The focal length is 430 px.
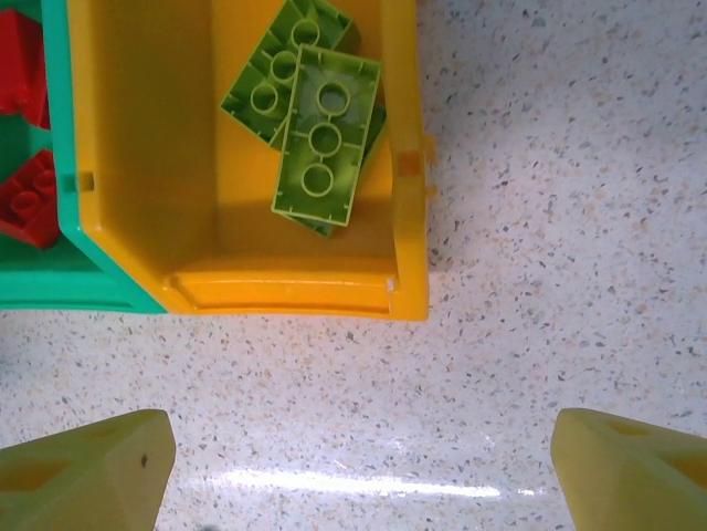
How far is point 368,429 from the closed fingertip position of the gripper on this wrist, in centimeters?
13.4

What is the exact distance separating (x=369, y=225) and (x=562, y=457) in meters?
0.136

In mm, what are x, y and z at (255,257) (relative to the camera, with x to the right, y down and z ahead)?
(-47, -6, 203)

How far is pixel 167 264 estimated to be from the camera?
180mm

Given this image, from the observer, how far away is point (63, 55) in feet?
0.488

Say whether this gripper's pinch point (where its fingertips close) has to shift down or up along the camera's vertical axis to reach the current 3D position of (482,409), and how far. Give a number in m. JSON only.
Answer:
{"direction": "down", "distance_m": 0.032}

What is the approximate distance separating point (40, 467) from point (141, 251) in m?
0.111

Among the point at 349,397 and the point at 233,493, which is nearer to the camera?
the point at 349,397

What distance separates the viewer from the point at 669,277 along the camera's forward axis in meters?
0.180

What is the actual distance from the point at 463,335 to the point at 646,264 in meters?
0.083

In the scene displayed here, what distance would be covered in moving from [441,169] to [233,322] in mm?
133

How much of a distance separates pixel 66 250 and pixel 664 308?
11.31 inches

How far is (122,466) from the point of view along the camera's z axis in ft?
0.246

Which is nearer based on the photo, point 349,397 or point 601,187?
point 601,187

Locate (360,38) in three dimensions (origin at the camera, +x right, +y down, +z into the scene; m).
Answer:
(0.003, -0.105, 0.195)

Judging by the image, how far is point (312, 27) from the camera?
18.3 cm

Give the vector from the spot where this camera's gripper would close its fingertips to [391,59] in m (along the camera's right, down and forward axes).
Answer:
(0.009, -0.096, 0.033)

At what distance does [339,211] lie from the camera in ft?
0.577

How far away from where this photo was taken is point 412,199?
12.9 centimetres

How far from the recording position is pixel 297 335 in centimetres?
22.3

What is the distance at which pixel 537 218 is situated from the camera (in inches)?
7.52

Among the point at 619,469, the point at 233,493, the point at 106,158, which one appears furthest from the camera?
the point at 233,493

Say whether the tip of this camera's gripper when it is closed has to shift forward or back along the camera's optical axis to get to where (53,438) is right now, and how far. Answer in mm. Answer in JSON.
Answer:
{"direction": "back", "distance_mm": 18}

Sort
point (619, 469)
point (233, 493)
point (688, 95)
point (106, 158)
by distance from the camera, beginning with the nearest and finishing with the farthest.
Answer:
point (619, 469) → point (106, 158) → point (688, 95) → point (233, 493)

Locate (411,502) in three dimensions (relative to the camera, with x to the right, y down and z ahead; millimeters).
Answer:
(28, 117, 216)

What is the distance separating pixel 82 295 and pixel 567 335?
22.7 cm
